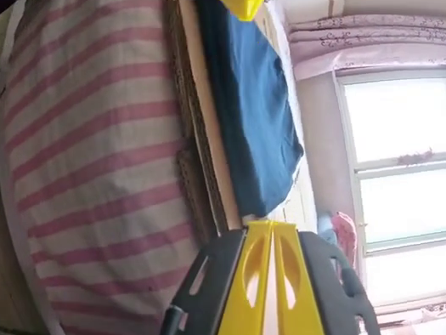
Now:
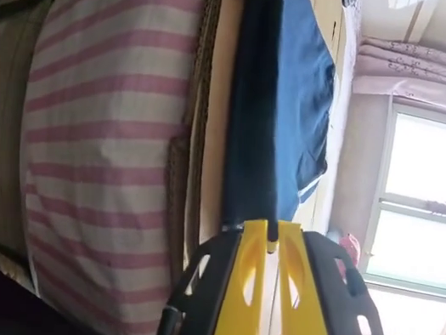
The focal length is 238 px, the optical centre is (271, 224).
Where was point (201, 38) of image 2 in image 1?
[177, 60]
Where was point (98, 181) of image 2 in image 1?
[117, 214]
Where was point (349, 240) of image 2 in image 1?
[340, 217]
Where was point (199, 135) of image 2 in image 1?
[201, 142]
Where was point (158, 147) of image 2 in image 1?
[167, 164]
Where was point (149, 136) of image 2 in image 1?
[156, 157]
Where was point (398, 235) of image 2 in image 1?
[383, 198]
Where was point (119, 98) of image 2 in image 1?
[117, 130]
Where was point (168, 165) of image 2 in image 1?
[181, 177]
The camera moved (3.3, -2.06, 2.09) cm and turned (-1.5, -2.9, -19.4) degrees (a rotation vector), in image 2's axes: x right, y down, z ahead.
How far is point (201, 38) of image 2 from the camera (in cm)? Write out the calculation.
In image 1: (177, 60)
Lens distortion: too large to triangulate
Depth by eye ≈ 14.7 cm
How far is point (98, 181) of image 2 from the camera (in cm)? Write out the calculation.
In image 1: (117, 214)
Lens distortion: too large to triangulate
Depth by eye ≈ 16.7 cm
